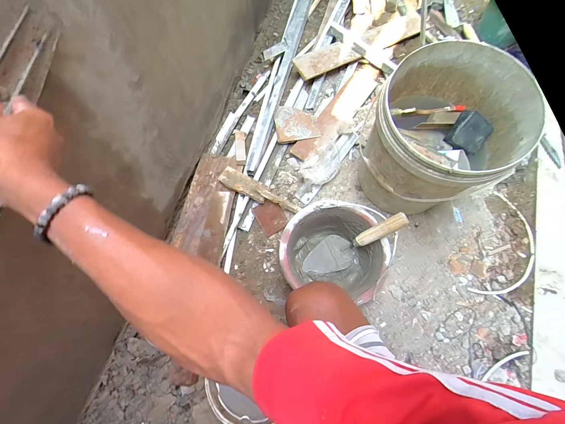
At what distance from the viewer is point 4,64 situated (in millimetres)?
308

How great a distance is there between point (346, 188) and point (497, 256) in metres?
0.482

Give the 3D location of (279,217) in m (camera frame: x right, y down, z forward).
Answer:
(-0.009, 0.015, 0.836)

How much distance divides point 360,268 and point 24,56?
716mm

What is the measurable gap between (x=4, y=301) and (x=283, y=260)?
0.466 metres

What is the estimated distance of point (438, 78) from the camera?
0.688 m

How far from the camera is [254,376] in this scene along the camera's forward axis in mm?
226

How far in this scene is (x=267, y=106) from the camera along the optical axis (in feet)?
3.110

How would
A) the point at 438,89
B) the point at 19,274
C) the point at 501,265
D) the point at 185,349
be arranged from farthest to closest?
the point at 501,265
the point at 438,89
the point at 19,274
the point at 185,349

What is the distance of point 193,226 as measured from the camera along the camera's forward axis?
0.826 m

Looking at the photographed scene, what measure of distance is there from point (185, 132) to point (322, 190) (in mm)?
429

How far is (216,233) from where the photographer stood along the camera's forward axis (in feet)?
2.499

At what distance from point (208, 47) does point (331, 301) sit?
694 mm

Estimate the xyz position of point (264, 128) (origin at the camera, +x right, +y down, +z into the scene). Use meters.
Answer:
(-0.058, -0.268, 0.905)

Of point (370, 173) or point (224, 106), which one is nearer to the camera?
point (370, 173)

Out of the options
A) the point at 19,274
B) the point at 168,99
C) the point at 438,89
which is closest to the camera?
the point at 19,274

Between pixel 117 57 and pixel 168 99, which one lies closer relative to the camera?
pixel 117 57

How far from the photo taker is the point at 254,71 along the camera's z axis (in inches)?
40.87

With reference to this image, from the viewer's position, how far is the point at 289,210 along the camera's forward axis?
0.822 m

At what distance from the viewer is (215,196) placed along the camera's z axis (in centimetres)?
80.9

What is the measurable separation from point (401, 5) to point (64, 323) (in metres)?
1.511

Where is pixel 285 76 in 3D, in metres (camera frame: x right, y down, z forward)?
(0.009, -0.461, 0.966)

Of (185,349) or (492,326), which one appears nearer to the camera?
(185,349)
